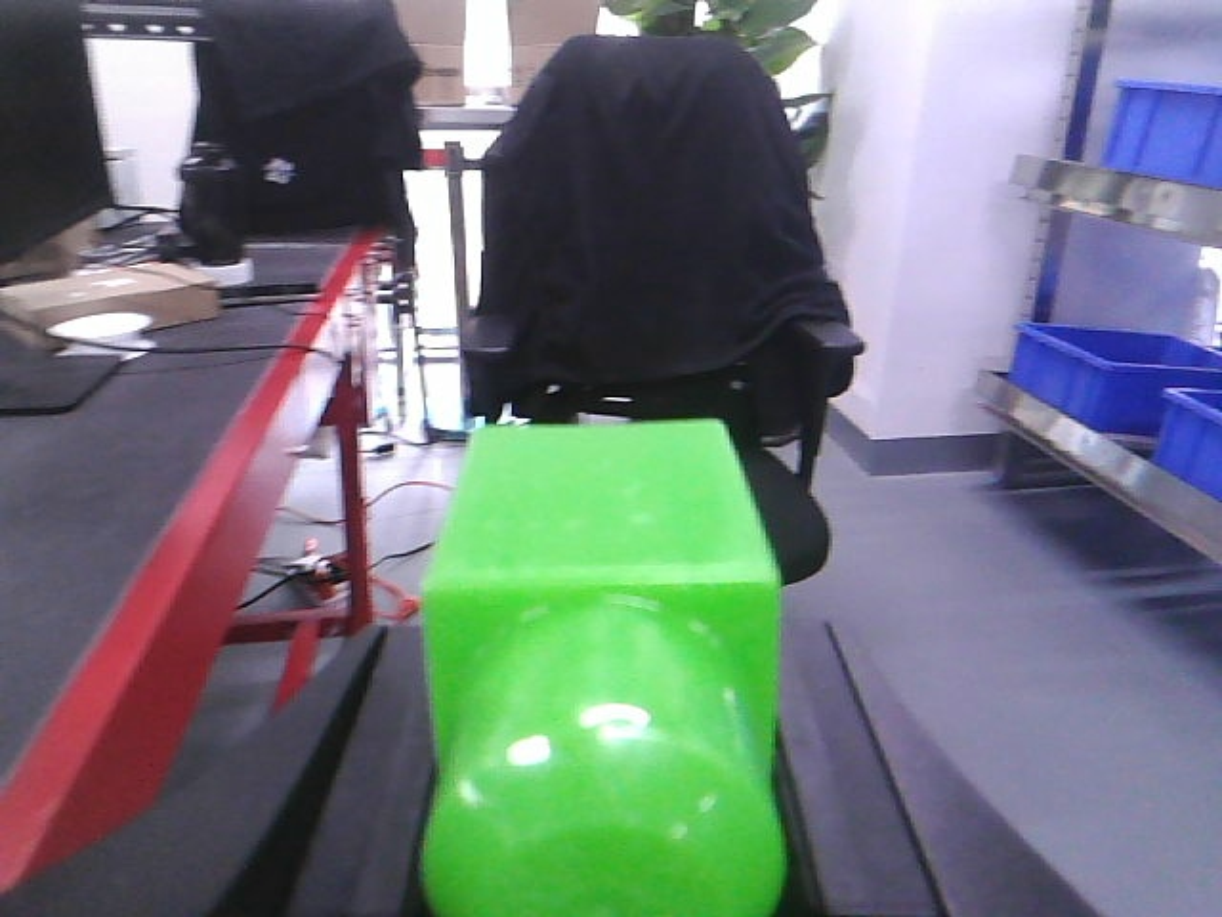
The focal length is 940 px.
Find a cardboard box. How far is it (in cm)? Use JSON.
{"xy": [105, 297], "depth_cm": 119.8}
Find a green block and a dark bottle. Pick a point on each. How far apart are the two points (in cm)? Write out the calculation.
Green block: pixel (594, 535), depth ≈ 9.1 cm
Dark bottle: pixel (209, 201), depth ≈ 143.2 cm
Offset in the image plane ≈ 66.8 cm
Depth offset = 143.2 - 9.1 = 134.1 cm
Total distance = √(offset in the image plane² + depth offset²) = √(66.8² + 134.1²) = 149.8 cm
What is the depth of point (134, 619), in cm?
63.4
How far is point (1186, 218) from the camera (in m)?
1.778
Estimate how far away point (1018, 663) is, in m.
1.844
